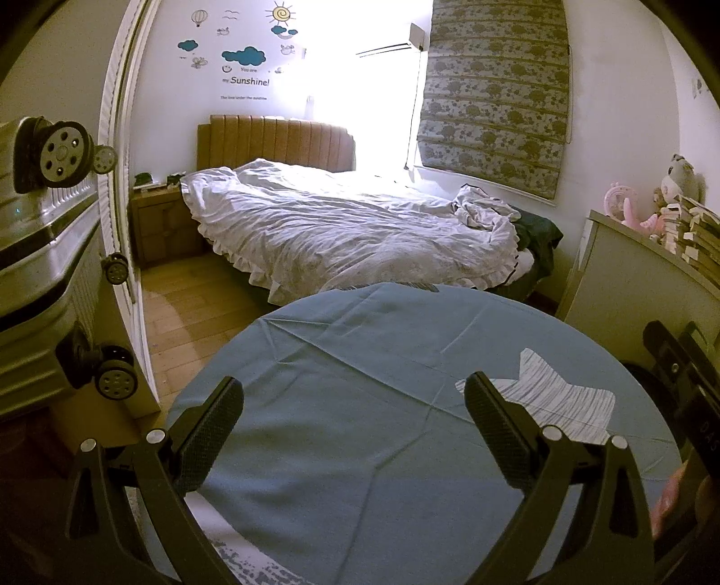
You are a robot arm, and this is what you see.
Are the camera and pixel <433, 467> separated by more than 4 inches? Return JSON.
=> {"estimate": true}
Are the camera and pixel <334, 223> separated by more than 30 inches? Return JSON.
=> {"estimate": true}
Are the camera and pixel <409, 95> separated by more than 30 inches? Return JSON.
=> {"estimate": true}
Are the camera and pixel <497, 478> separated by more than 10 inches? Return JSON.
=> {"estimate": false}
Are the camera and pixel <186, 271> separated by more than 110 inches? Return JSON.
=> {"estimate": false}
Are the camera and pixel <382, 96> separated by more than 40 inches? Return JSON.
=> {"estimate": true}
